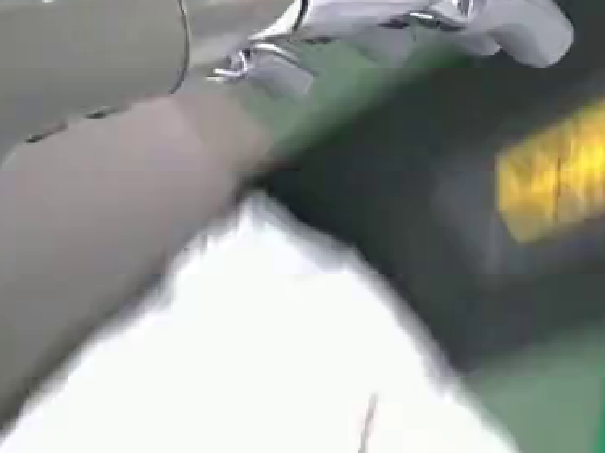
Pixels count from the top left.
Q1. Is the spot at pixel (325, 339) nearer to the camera than the spot at pixel (215, 416), or the other way round?
A1. The spot at pixel (215, 416)

Q2. Give an estimate of the distance between the spot at pixel (68, 266) and the spot at pixel (565, 310).
A2. 0.206m

Q3. depth of the spot at pixel (565, 310)
A3. 0.293m

Q4. Please give distance of the spot at pixel (325, 339) from the spot at pixel (486, 311).
A4. 0.082m

